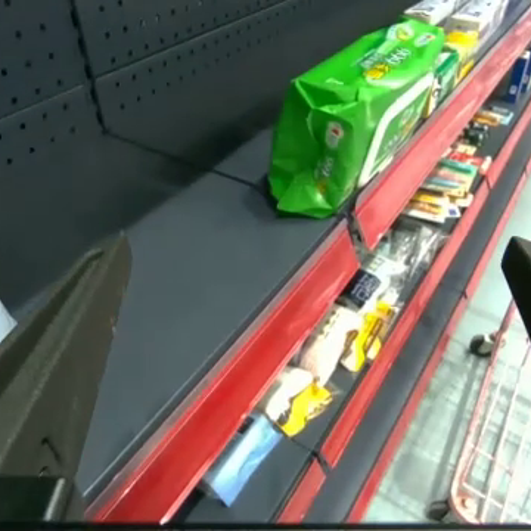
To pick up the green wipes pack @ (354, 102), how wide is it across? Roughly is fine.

10 cm

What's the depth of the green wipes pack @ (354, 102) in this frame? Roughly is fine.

33 cm

